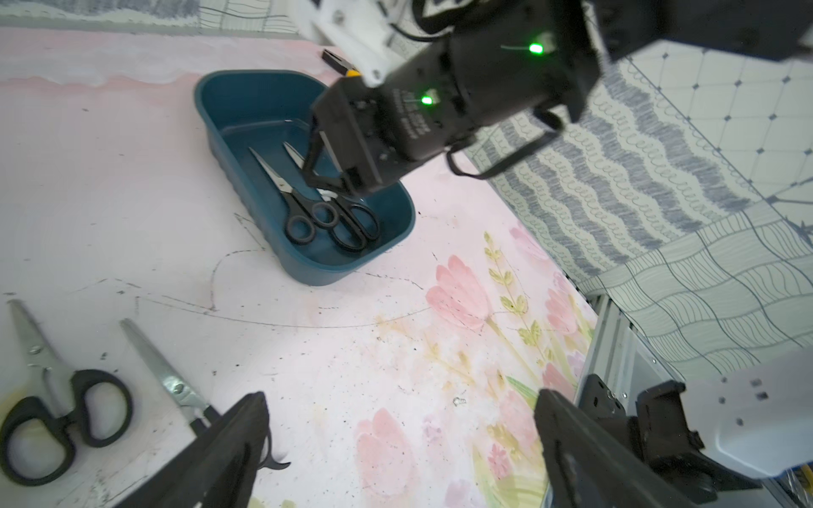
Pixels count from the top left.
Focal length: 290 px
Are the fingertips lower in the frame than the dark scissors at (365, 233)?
Yes.
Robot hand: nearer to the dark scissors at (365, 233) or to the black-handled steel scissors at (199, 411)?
The black-handled steel scissors sit closer.
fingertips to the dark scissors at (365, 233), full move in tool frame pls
Shift 0.044 m left, 0.059 m down and 0.264 m forward.
